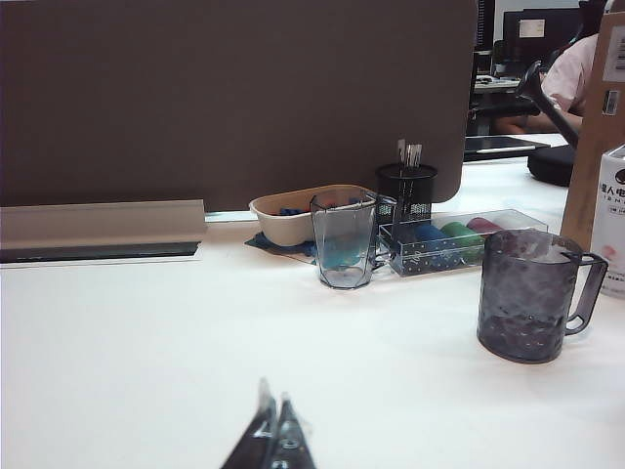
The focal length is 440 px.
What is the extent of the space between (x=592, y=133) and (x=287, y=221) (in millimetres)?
383

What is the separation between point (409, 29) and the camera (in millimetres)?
636

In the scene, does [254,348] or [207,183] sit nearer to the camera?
[254,348]

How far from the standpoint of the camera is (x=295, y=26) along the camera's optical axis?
2.061ft

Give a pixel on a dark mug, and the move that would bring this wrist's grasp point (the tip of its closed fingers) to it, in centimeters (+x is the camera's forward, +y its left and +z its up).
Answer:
(526, 294), offset (27.3, -18.2, -1.4)

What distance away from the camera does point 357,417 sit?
13.20 inches

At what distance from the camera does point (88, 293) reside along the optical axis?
1.742ft

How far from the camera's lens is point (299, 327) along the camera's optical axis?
1.477 ft

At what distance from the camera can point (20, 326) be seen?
0.47 metres

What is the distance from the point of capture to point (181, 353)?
0.42 metres

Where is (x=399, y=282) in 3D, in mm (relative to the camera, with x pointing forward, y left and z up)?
(534, -99, -60)

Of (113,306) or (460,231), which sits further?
(460,231)

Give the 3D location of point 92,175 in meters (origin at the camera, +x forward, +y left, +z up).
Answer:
(0.702, 0.355, 0.091)

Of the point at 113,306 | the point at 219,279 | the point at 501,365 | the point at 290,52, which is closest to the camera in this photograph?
the point at 501,365

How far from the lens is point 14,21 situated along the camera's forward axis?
610 mm

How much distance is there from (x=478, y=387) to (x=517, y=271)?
0.328 ft

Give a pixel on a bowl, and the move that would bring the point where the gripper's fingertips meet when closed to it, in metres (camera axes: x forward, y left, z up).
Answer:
[294,216], offset (0.487, 0.022, 0.059)

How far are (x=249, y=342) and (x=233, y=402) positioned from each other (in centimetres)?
8.0

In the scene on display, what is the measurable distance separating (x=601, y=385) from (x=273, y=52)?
0.56m
